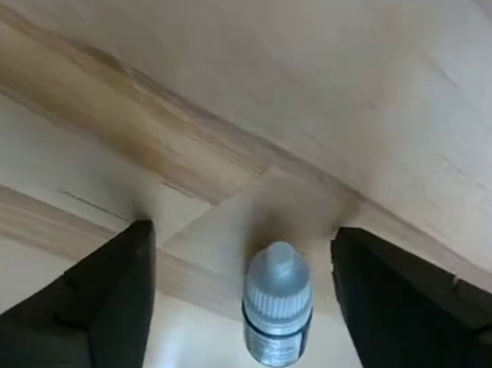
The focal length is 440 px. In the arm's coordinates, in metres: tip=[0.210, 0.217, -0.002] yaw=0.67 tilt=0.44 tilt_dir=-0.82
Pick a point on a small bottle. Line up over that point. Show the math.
Small bottle: at (277, 295)
Spot straight below the gripper: (250, 240)
Offset right in the picture ~ 0.004 m
Offset up in the picture ~ 0.000 m
Picture right, in the arm's axes = (cos(yaw), sin(yaw)) = (cos(0.67), sin(0.67)) = (0.784, 0.621)
Picture up, in the arm's axes = (-sin(yaw), cos(yaw)) = (-0.621, 0.784)
Move = offset right * picture right + offset up * picture up = 0.004 * (0.784, 0.621) + 0.000 * (-0.621, 0.784) = (0.003, 0.002) m
New position = tip + move = (0.210, 0.217) + (0.003, 0.002) = (0.213, 0.219) m
Distance to move = sqrt(0.003**2 + 0.002**2) = 0.004 m
Lined up before the move (within 0.02 m)? 0.004 < 0.02, so yes
